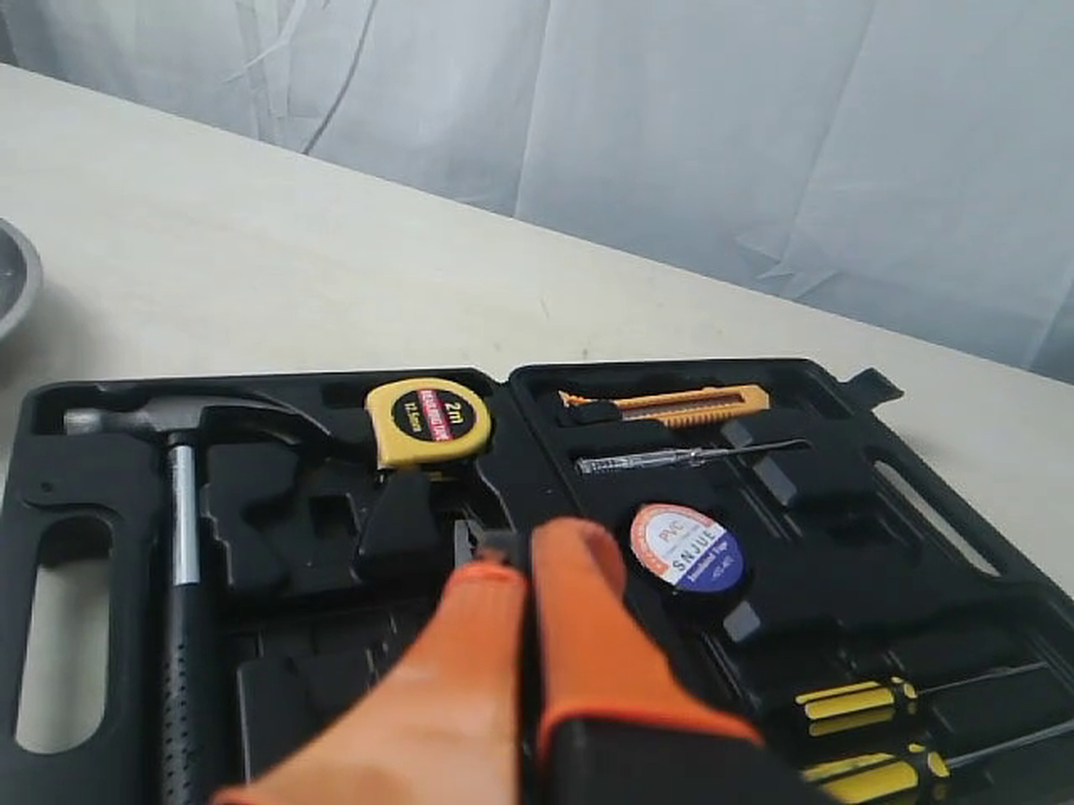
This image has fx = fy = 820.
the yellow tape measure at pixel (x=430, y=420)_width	2.1 in
